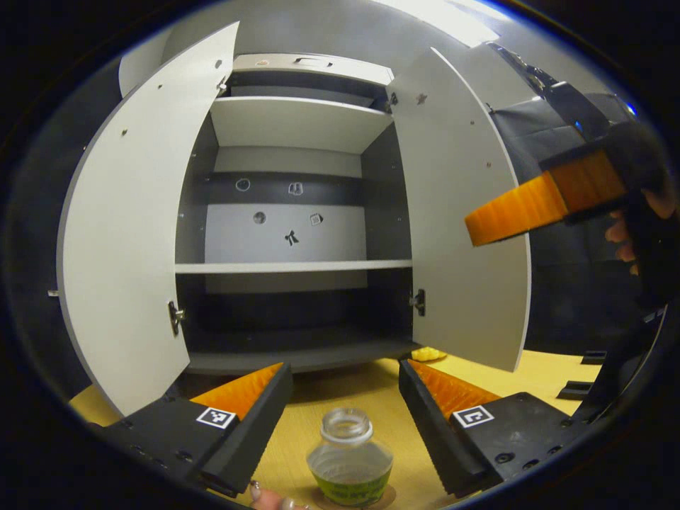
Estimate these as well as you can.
In this image, the depth of point <319, 216> is roughly 68.2 cm.
Measured from the camera, the farther of point <495, 287> and point <368, 125> is point <368, 125>.
From the camera's viewpoint, the closer of point <207, 338> and point <345, 195> is point <207, 338>.
